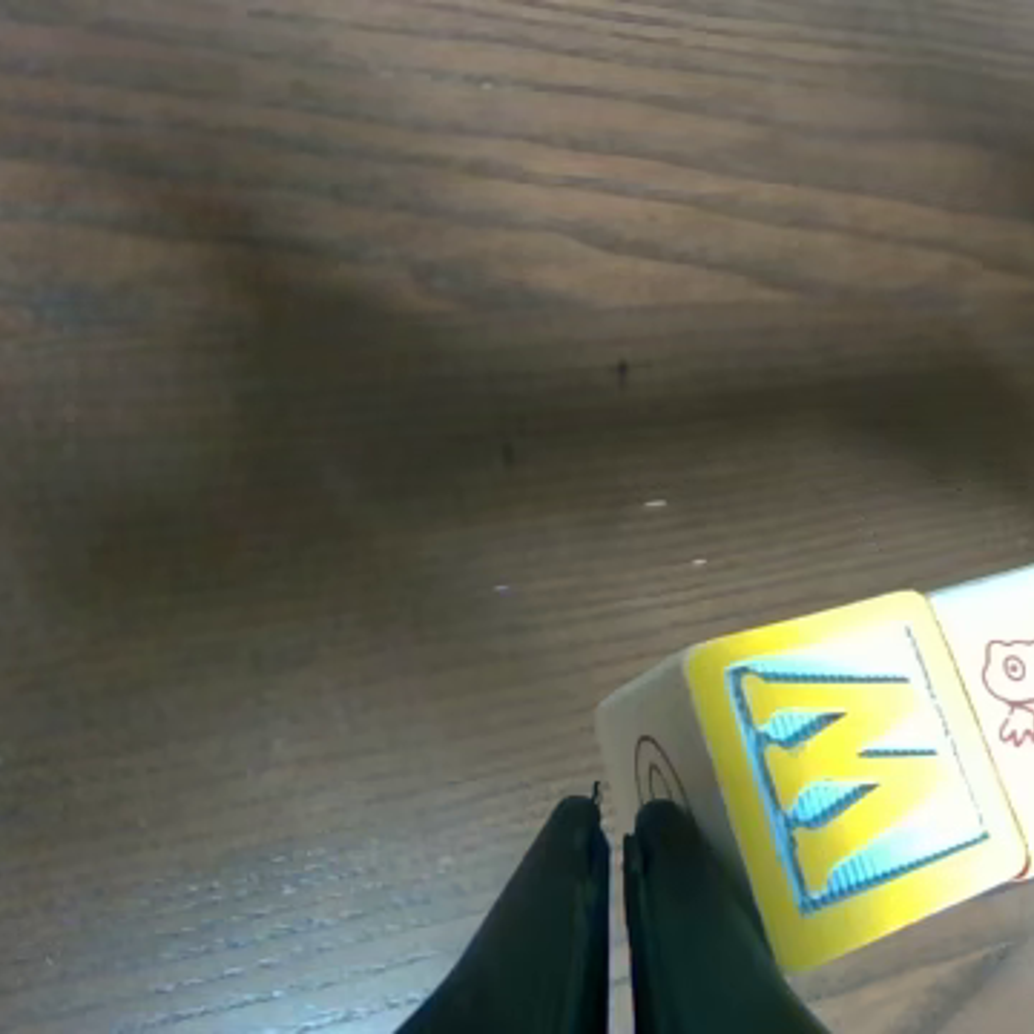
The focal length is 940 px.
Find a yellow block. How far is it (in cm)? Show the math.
Pixel: (865, 805)
Edge pixels: (799, 619), (907, 922)
Span in pixels = sqrt((907 - 799)**2 + (922 - 619)**2) = 322 px
Real span ~ 2.9 cm
Distance from the camera = focal length * real span / span in pixels = 940 * 2.9 / 322 = 8.5 cm
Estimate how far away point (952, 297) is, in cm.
28.5
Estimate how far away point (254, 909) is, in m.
0.178
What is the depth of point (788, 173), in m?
0.271
